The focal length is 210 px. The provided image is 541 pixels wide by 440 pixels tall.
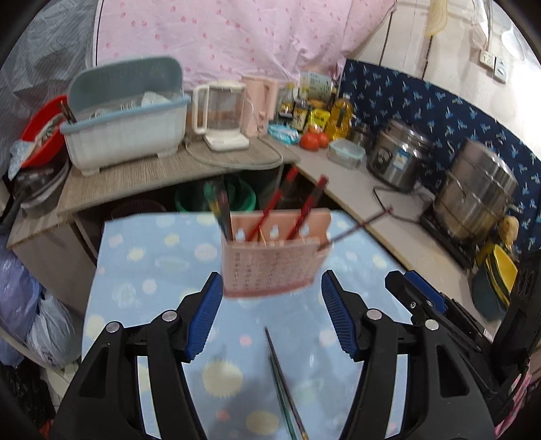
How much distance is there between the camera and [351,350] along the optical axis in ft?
0.215

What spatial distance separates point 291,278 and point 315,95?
1.090 m

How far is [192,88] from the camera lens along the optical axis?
2.213 ft

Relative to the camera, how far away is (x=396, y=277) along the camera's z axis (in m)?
0.148

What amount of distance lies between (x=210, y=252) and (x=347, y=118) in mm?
854

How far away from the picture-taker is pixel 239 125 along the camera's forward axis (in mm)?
689

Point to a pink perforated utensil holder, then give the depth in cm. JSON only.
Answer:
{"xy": [271, 267], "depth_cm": 31.6}

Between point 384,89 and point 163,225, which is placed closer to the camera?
point 163,225

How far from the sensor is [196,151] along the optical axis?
2.053 feet

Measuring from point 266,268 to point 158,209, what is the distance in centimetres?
62.9

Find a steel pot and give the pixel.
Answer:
(480, 193)

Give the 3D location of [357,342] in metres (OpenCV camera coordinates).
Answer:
(0.033, 0.047, 0.065)

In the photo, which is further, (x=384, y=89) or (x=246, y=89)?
(x=384, y=89)

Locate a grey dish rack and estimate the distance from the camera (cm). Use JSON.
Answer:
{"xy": [125, 135], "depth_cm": 43.1}

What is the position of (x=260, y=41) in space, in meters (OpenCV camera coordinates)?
(-0.044, -0.778, 0.661)

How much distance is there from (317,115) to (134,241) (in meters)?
0.960

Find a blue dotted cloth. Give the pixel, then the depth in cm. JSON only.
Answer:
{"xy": [142, 271], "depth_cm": 34.8}

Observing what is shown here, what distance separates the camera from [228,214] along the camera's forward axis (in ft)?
0.682

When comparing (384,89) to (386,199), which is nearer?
(386,199)

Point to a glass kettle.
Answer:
(223, 118)

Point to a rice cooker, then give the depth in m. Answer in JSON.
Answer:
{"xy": [396, 159], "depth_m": 0.685}

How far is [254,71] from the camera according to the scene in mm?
778

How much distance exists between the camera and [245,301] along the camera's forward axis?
0.356m
